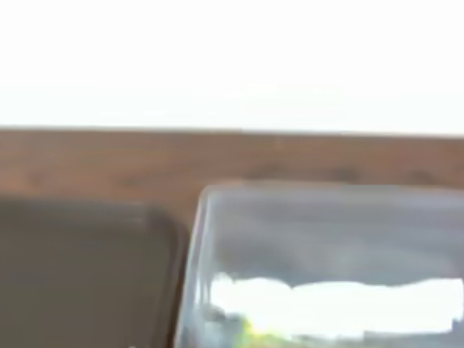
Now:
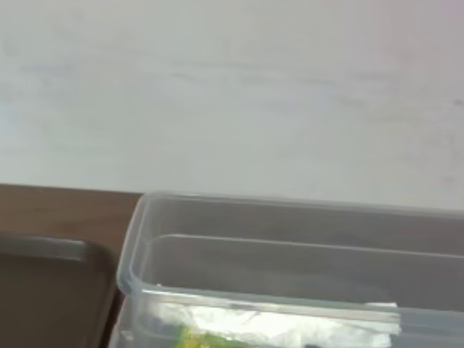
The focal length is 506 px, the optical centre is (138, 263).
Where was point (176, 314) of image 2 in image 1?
[238, 307]
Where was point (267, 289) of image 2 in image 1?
[329, 265]
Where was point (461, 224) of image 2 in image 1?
out of view
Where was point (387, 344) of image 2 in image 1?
[448, 327]
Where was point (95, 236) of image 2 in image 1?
[159, 194]
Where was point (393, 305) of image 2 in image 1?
[458, 282]
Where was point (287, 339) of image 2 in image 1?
[347, 326]
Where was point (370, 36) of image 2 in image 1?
out of view
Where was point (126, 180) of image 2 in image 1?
[184, 119]
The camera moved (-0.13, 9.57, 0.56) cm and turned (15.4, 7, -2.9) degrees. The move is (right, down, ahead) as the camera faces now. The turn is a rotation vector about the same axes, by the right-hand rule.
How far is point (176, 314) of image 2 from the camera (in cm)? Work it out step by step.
Match in image 1: (238, 307)
Lens distortion: small
Without the rotation = (238, 307) rotated by (-15.4, -7, 2.9) degrees = (173, 453)
Shift in y = 453 - 314 = 139 px
Pixels from centre = 453 - 263 = 190 px
Depth = (focal length · move down - pixels from centre · move ahead) / shift = (506 · 9.57 - 190 · 0.56) / 139 = (4842.42 - 106.4) / 139 = 4736.02 / 139 = 34.1 cm
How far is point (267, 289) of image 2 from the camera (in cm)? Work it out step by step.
Match in image 1: (329, 265)
Lens distortion: small
Without the rotation = (329, 265) rotated by (-15.4, -7, 2.9) degrees = (263, 410)
Shift in y = 410 - 289 = 121 px
Pixels from centre = 410 - 263 = 147 px
Depth = (focal length · move down - pixels from centre · move ahead) / shift = (506 · 9.57 - 147 · 0.56) / 121 = (4842.42 - 82.32) / 121 = 4760.1 / 121 = 39.3 cm
